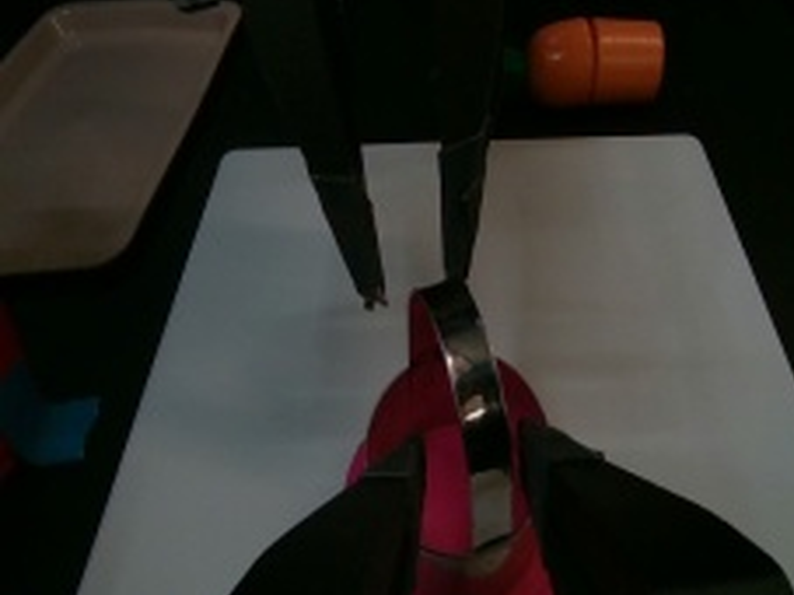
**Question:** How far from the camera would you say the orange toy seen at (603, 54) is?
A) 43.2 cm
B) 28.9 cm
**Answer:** B

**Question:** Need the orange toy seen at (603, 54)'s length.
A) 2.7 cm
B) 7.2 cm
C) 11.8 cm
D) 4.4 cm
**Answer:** B

